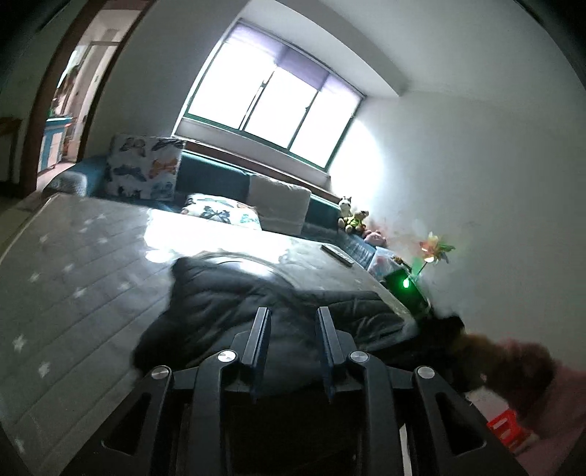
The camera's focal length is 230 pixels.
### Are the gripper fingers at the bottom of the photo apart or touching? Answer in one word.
Apart

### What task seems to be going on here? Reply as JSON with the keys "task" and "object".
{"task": "handling or folding cloth", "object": "dark cloth"}

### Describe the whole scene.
A dark piece of fabric lies on a grey patterned surface in a living room, with black gripper fingers in the foreground and a person's arm at the right. Behind it is a blue-green sofa with cushions under a bright window. Some soft toys and a flower can be seen near the white wall.

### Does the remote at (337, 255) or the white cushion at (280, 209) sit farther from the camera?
The white cushion

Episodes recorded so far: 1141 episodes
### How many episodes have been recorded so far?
1141 episodes have been recorded so far.

